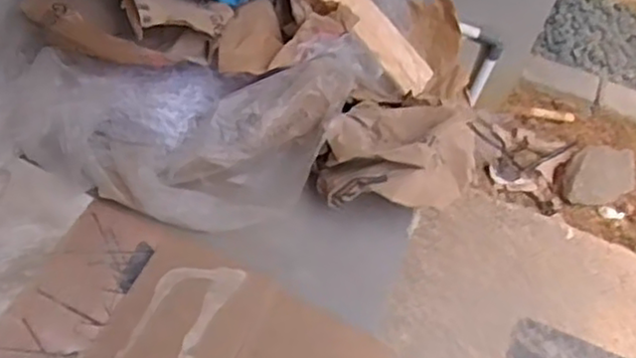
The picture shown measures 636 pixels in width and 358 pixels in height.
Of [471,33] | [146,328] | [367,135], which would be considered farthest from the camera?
[471,33]

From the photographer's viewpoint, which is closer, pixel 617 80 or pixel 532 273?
pixel 532 273

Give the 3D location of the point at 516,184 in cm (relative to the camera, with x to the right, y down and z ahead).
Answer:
(45.5, 1.3, 175.9)

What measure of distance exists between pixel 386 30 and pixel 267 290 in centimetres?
63.5

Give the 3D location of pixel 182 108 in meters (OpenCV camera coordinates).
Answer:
(-0.254, -0.131, 1.309)

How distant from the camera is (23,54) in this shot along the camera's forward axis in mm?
1260

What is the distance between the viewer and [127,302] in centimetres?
120.2

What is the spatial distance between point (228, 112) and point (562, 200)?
902 mm

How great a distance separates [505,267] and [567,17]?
2.999 feet

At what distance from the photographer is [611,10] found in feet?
7.221

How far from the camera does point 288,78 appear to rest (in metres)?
1.320

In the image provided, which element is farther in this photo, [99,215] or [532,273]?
[532,273]

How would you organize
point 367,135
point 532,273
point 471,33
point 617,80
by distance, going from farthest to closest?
1. point 617,80
2. point 471,33
3. point 532,273
4. point 367,135

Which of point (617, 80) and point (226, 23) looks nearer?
point (226, 23)

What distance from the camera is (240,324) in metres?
1.220

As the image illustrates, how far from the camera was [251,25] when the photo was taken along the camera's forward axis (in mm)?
1373

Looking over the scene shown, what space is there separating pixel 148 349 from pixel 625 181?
48.37 inches

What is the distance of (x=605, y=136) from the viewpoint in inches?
75.16

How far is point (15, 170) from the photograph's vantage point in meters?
1.260

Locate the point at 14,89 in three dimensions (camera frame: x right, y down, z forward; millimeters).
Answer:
(-560, -165, 1258)

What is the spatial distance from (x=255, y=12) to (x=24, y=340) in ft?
2.476

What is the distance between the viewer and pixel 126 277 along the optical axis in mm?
1227

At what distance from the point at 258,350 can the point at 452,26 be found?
0.847 m
